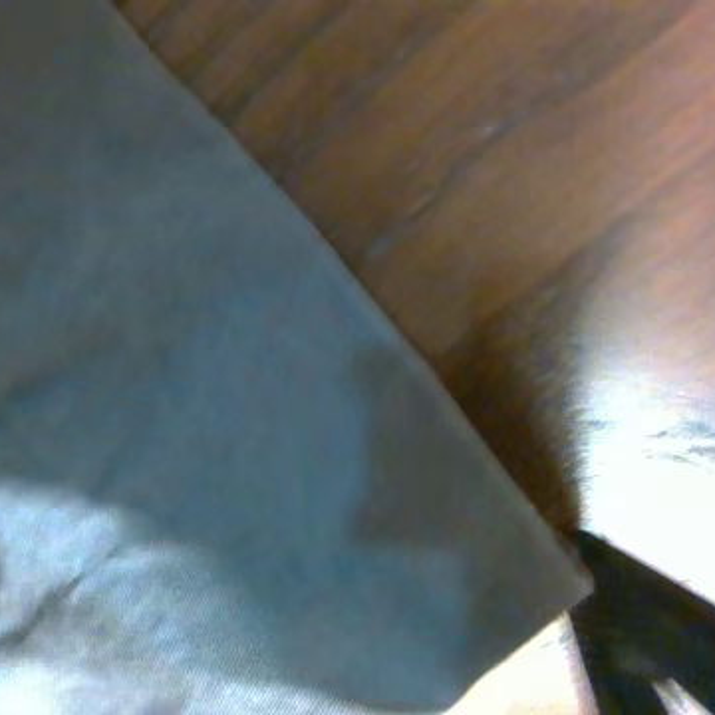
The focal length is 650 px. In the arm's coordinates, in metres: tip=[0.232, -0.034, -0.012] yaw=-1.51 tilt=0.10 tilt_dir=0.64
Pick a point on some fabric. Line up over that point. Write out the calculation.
Fabric: pixel (18, 334)
Spot straight below the gripper: (269, 586)
Gap right in the picture ≈ -0.033 m
Gap up in the picture ≈ 0.039 m
Picture right, in the arm's axes = (cos(yaw), sin(yaw)) = (cos(-1.51), sin(-1.51)) = (0.061, -0.998)
Picture up, in the arm's axes = (-sin(yaw), cos(yaw)) = (0.998, 0.061)
Move = gap right × picture right + gap up × picture up = -0.033 × (0.061, -0.998) + 0.039 × (0.998, 0.061) = (0.037, 0.035) m
Target = tip + move = (0.232, -0.034) + (0.037, 0.035) = (0.269, 0.001) m
Distance to move = √(0.037² + 0.035²) = 0.051 m
Lined up before moving (within 0.02 m)? 0.051 ≥ 0.02, so no
